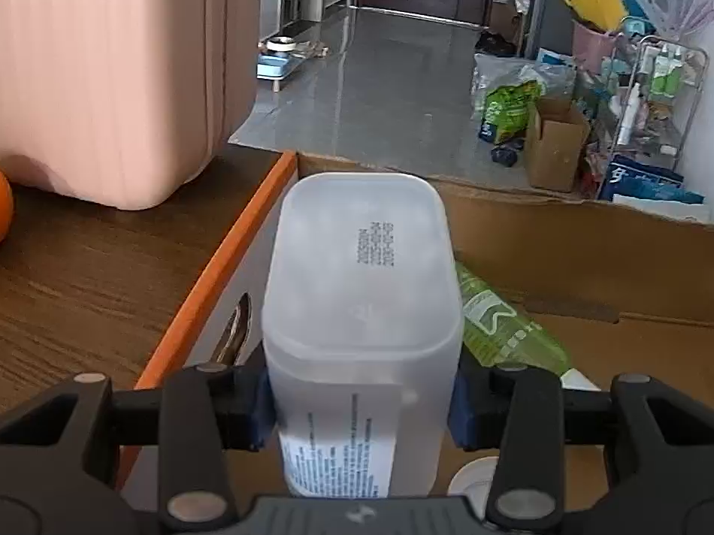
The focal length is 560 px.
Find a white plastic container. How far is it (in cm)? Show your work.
Position in the image: (360, 306)
Opposite edges: (263, 335), (461, 335)
Size in the image = 461 - 263 = 198 px
Actual size ≈ 3.8 cm
Distance from the camera = focal length × actual size / size in the image = 560 × 3.8 / 198 = 10.7 cm
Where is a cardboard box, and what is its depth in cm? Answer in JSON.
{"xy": [556, 133], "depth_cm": 195.8}
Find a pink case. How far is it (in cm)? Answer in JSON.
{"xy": [101, 78], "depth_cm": 27.7}
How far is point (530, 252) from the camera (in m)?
0.286
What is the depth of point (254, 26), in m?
0.373
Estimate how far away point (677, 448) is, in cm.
6.6
